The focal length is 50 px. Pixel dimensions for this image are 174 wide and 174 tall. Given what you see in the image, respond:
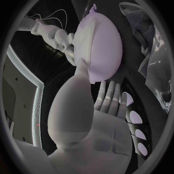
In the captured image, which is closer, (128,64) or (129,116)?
(128,64)

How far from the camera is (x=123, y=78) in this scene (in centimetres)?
17.2

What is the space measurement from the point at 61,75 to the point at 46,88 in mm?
686

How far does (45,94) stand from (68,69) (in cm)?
86.2

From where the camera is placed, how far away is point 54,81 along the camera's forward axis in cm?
110.8

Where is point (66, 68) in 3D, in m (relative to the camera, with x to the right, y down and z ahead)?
(-0.518, -0.362, 1.095)

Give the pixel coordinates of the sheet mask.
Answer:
[85,40]

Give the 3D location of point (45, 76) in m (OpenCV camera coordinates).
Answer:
(-1.308, -0.263, 1.170)

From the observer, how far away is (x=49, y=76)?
3.980 feet

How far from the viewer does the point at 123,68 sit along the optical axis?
150mm

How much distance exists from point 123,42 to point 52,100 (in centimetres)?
126.0

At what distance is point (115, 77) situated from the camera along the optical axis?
0.232m

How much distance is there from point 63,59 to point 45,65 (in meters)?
0.511

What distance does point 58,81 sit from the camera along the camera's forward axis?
1.031 metres

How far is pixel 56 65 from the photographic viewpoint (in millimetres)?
1101

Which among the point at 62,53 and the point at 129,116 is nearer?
the point at 129,116

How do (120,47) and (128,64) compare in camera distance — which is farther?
(128,64)

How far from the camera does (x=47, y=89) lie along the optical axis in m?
1.127
